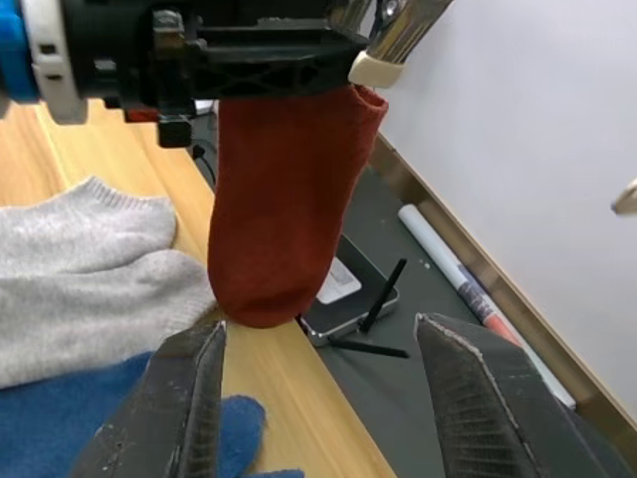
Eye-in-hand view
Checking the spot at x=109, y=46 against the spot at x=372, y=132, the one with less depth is the spot at x=109, y=46.
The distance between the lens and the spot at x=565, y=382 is 44.0 inches.
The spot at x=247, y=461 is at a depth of 10.8 inches.
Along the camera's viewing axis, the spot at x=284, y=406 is 12.2 inches out.
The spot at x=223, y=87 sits 7.7 inches from the camera.
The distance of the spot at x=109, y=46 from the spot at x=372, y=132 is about 4.9 inches.
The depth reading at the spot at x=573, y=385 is 43.5 inches.
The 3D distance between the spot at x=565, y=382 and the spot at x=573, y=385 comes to 0.7 inches.
